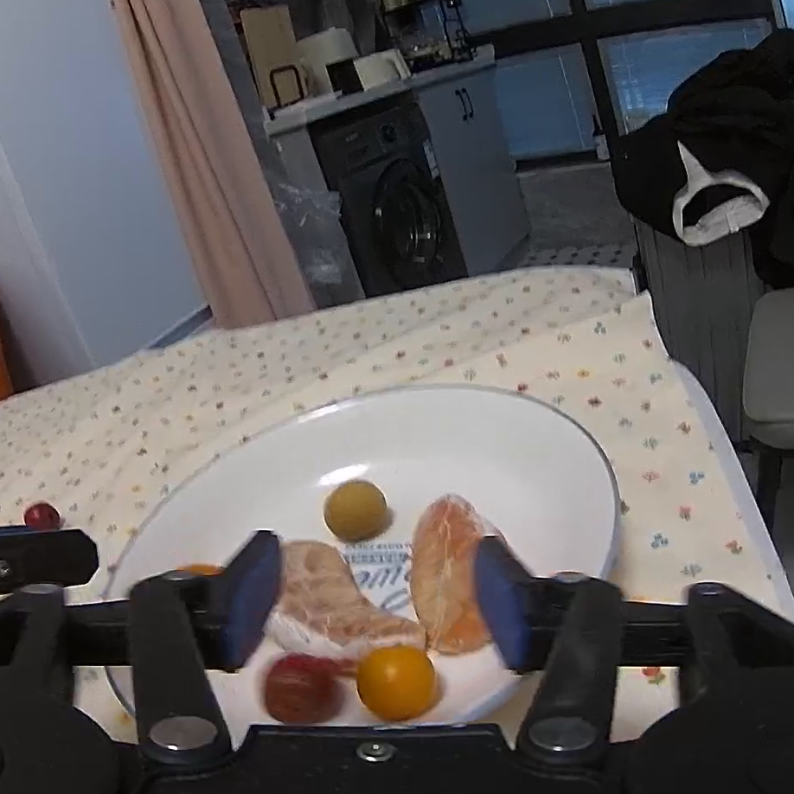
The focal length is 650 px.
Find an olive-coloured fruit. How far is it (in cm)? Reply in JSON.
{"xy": [354, 510], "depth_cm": 27.8}
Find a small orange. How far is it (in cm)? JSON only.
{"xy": [397, 682], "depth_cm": 18.5}
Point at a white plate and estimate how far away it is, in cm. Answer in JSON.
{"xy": [531, 471], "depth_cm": 26.2}
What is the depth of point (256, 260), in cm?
141.8
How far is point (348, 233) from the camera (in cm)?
174.7
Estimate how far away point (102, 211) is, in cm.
114.7
